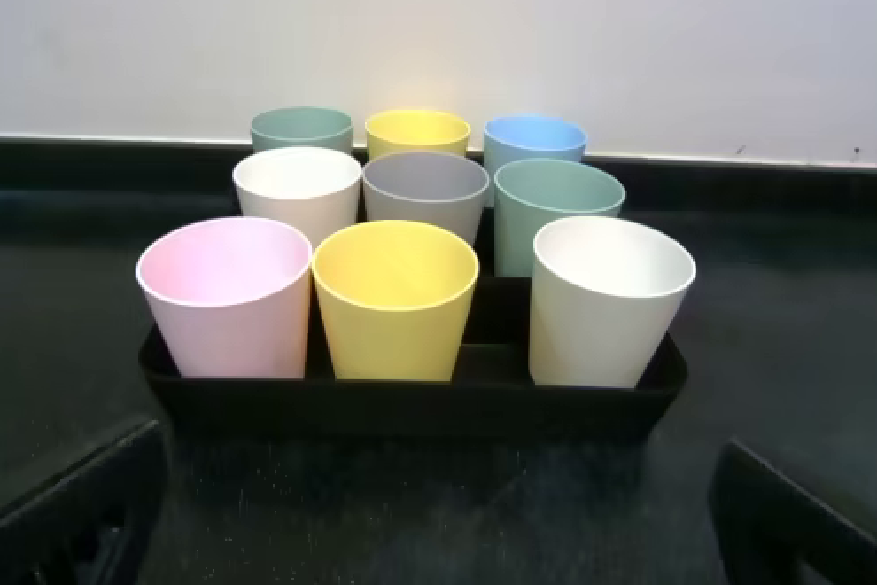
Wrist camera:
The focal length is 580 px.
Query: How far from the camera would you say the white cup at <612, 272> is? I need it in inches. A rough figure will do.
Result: 12
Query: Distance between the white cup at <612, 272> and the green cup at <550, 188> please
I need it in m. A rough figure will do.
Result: 0.09
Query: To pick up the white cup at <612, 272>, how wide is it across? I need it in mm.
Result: 63
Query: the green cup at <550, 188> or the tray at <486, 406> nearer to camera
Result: tray
